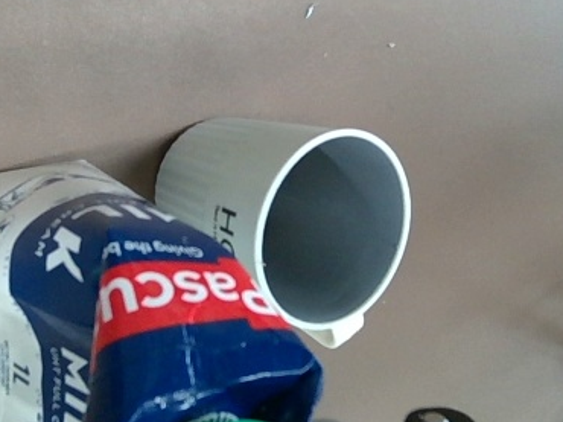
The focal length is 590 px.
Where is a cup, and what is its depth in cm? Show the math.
Pixel: (346, 197)
Edge pixels: (211, 121), (390, 279)
Span in pixels = sqrt((390 - 211)**2 + (279 - 121)**2) = 239 px
Physical span ~ 11.2 cm
Depth = focal length * physical span / span in pixels = 590 * 11.2 / 239 = 27.6 cm
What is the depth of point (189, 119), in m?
0.30
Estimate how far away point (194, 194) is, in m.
0.26
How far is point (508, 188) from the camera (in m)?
0.45
